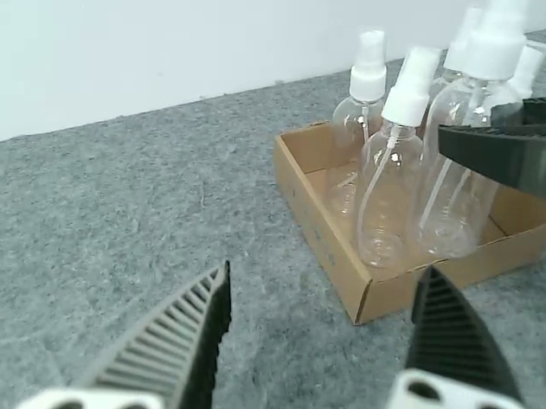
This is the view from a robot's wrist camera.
Q1. I'd like the distance from the camera to the spot at pixel (296, 392).
A1. ~251 millimeters

Q2. What's the camera depth reading for the spot at pixel (144, 136)?
A2. ~438 millimeters

Q3. Which is nearer to us in this shot, the spot at pixel (30, 271) or the spot at pixel (493, 33)?
A3. The spot at pixel (493, 33)

